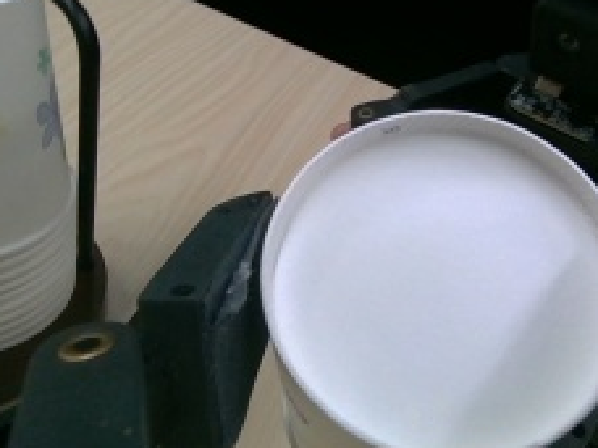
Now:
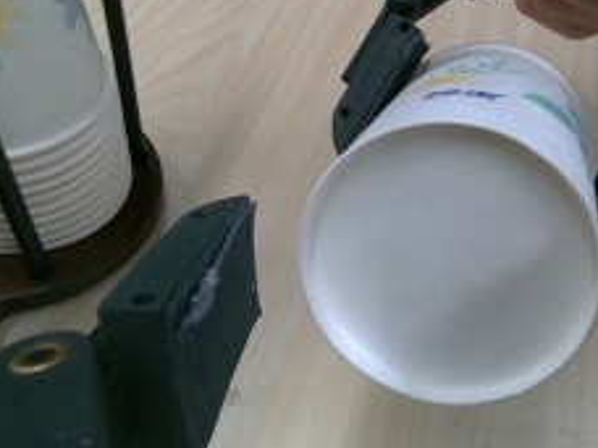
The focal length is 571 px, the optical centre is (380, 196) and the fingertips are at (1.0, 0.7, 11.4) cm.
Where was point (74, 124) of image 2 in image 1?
[30, 234]
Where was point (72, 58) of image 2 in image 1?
[40, 173]
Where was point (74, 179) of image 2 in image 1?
[18, 287]
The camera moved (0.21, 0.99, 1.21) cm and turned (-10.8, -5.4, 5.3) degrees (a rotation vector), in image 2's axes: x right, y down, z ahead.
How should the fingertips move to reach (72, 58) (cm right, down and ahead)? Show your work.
Same point in image 1: (40, 173)
Lens distortion: small
With the camera's turn undone = (40, 173) rotated by (10.8, 5.4, -5.3) degrees = (98, 96)
Parallax in y = 96 - 58 = 38 px
Pixels from centre = 96 - 196 = -100 px
Depth = (focal length × move down - pixels from centre × move ahead) / parallax = (571 × 0.99 - (-100) × 1.21) / 38 = (565.29 - (-121)) / 38 = 686.29 / 38 = 18.1 cm
Right of the camera = (x - centre x) × depth / focal length = (72 - 380) × 18.1 / 571 = -9.8 cm
Down from the camera = (y - centre y) × depth / focal length = (58 - 196) × 18.1 / 571 = -4.4 cm
From the fingertips = (right, down, depth) - fingertips = (-9.8, -4.4, 18.1) - (1.0, 0.7, 11.4) = (-10.8, -5.1, 6.7) cm
Would the fingertips close on that exact spot? no
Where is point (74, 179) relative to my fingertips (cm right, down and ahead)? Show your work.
Same point in image 1: (18, 287)
Lens distortion: small, but the parallax is too slight for a reliable depth
Depth by eye ≈ 19.6 cm
Right of the camera = (x - centre x) × depth / focal length = (74 - 380) × 19.6 / 571 = -10.5 cm
Down from the camera = (y - centre y) × depth / focal length = (179 - 196) × 19.6 / 571 = -0.6 cm
From the fingertips = (right, down, depth) - fingertips = (-10.5, -0.6, 19.6) - (1.0, 0.7, 11.4) = (-11.5, -1.3, 8.2) cm
Would the fingertips close on that exact spot? no
